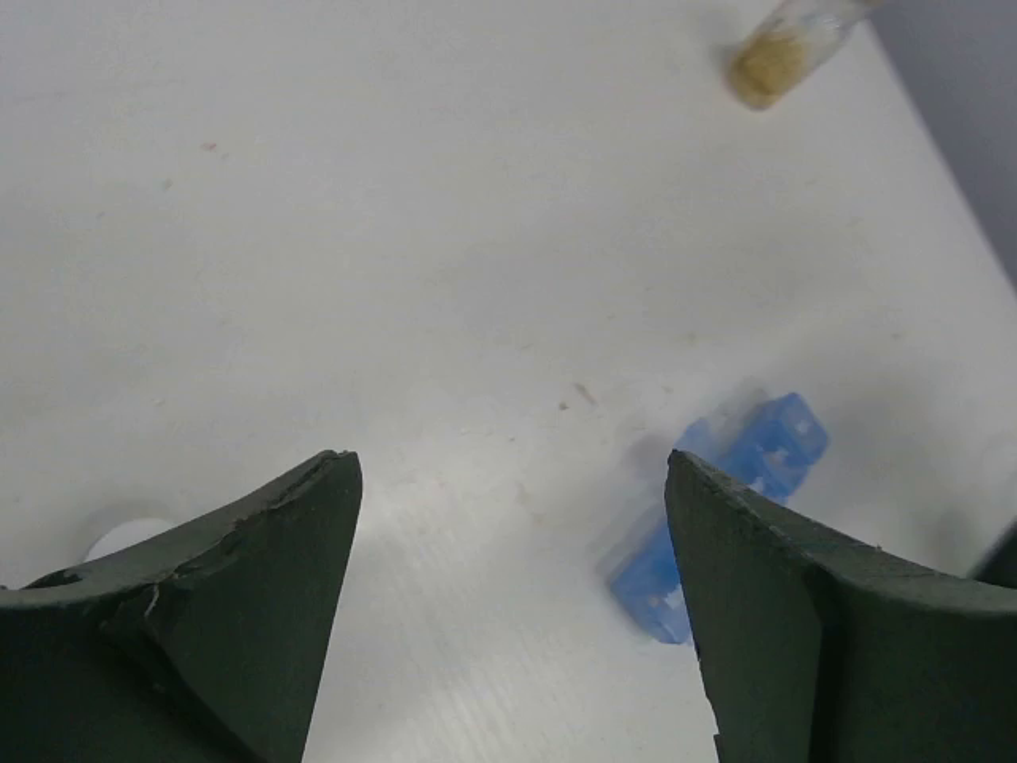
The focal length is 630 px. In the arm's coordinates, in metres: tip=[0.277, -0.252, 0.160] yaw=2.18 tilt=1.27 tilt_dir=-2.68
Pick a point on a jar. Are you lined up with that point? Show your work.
Jar: pixel (803, 32)
Going straight down, the gripper lands at: (367, 530)
Offset right in the picture: about 0.245 m
Offset up in the picture: about 0.337 m
Picture right, in the arm's axes = (cos(yaw), sin(yaw)) = (cos(2.18), sin(2.18)) = (-0.572, 0.820)
Picture up, in the arm's axes = (-sin(yaw), cos(yaw)) = (-0.820, -0.572)
Move = offset right * picture right + offset up * picture up = 0.245 * (-0.572, 0.820) + 0.337 * (-0.820, -0.572) = (-0.416, 0.008) m
Goal = tip + move = (0.277, -0.252) + (-0.416, 0.008) = (-0.139, -0.244) m
Distance to move = sqrt((-0.416)^2 + 0.008^2) = 0.416 m
Lined up (within 0.02 m)? 0.416 >= 0.02, so no
